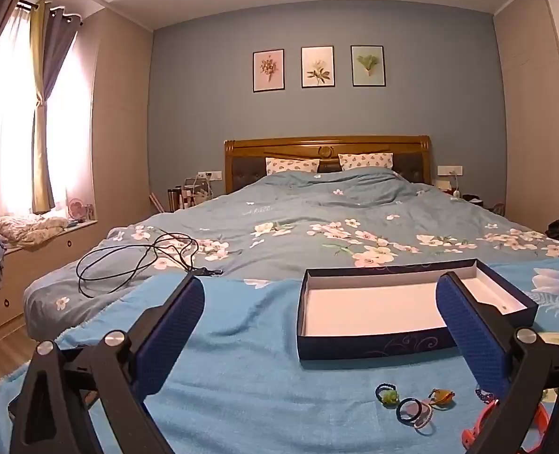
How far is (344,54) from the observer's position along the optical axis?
85.34 inches

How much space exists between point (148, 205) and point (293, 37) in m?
2.21

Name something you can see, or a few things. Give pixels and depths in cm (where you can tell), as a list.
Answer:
- open dark blue box [363, 345]: 27.1 cm
- orange band [468, 436]
- bed [316, 216]: 109.0 cm
- light blue towel [240, 385]: 24.8 cm

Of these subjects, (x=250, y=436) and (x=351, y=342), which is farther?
(x=351, y=342)

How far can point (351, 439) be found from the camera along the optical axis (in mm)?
175

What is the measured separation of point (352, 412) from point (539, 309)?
304 mm

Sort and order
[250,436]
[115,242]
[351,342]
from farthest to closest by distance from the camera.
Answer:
[115,242] > [351,342] > [250,436]

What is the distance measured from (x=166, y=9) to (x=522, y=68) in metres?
3.34

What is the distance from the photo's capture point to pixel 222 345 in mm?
309

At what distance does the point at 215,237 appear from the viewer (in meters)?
1.11

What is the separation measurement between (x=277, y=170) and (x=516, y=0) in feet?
8.84

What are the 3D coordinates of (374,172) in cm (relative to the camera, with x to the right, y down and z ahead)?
(69.8, -40.3, 203.5)

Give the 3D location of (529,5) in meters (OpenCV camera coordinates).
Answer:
(1.946, -1.737, 1.102)

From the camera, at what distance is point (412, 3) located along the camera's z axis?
1885mm

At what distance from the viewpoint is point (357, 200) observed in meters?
1.69

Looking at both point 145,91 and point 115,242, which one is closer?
point 115,242

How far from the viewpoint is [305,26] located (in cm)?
216.7

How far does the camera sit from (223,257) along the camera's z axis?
0.90 m
